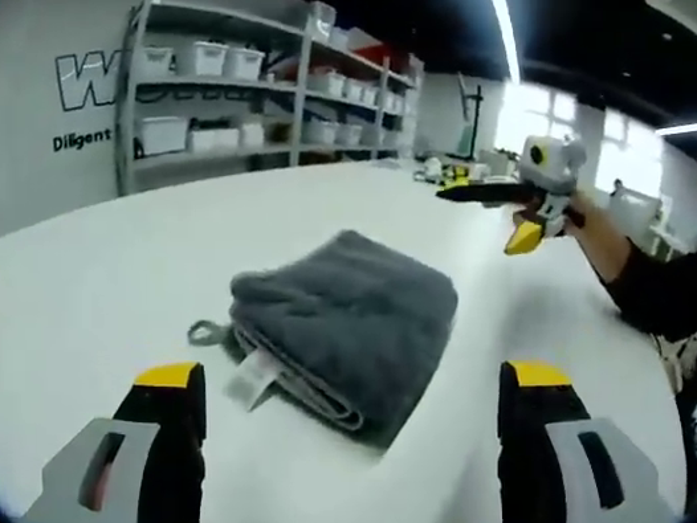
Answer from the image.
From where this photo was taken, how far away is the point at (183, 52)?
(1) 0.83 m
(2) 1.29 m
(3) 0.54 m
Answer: (2) 1.29 m
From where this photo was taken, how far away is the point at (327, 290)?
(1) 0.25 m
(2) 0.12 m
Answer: (1) 0.25 m
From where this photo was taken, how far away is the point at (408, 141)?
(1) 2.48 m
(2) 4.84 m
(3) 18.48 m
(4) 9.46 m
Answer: (2) 4.84 m
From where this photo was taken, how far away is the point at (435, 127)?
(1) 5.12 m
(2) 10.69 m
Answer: (1) 5.12 m
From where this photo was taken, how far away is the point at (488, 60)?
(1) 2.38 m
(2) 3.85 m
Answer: (2) 3.85 m
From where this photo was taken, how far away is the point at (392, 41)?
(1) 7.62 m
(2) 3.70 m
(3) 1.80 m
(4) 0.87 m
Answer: (2) 3.70 m
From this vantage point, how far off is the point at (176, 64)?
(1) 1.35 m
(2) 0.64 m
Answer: (1) 1.35 m
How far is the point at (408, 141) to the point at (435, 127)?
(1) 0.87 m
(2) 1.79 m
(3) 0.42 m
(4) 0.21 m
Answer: (1) 0.87 m
